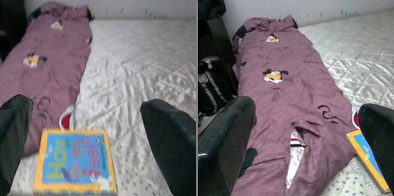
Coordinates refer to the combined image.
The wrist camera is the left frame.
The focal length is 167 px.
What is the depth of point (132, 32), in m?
1.08
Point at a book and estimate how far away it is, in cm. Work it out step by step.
Position in the image: (74, 161)
Edges: (37, 161), (112, 163)
Size in the image = √((112 − 37)² + (163 − 161)²) = 75 px
Real size ≈ 18.7 cm
Distance from the camera = focal length × real size ÷ size in the image = 167 × 18.7 ÷ 75 = 41.6 cm
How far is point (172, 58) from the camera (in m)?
0.81
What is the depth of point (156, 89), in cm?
63.2
